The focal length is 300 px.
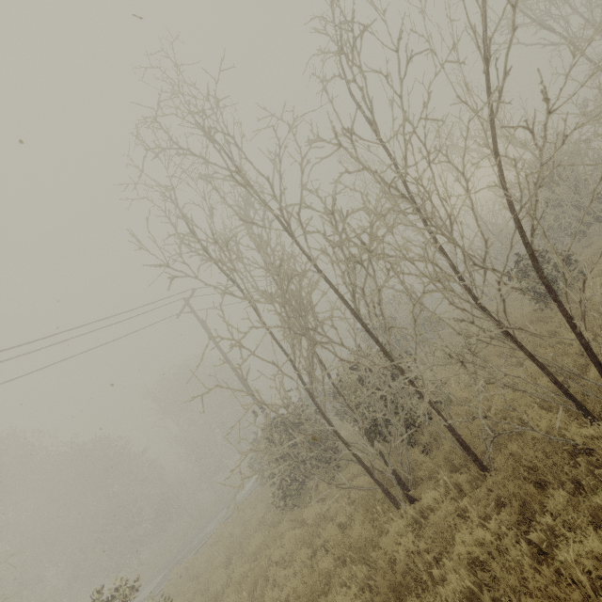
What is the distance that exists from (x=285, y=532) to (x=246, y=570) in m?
1.49

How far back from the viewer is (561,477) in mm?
4457

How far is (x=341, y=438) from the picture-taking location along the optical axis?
712 centimetres

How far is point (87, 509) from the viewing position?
27.4m

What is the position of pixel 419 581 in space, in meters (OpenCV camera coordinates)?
(1.87, 4.42, 4.74)

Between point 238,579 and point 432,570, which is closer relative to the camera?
point 432,570

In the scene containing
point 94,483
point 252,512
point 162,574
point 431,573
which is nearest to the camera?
point 431,573

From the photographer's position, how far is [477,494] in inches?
208

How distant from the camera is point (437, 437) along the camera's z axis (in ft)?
26.2

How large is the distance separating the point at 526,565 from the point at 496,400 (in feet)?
13.6

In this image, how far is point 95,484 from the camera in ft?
86.5

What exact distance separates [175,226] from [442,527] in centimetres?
898

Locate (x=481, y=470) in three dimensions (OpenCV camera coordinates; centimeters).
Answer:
(332, 313, 555)

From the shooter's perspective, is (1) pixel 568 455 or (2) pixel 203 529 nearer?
(1) pixel 568 455

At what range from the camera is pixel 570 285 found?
10180 millimetres

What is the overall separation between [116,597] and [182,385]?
31934 millimetres

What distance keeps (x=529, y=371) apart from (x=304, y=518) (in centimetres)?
795

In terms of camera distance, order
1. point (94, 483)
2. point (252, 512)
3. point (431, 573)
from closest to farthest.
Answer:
1. point (431, 573)
2. point (252, 512)
3. point (94, 483)

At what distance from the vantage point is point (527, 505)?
13.7 feet

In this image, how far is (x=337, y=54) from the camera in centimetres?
527

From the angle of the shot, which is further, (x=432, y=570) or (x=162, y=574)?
(x=162, y=574)
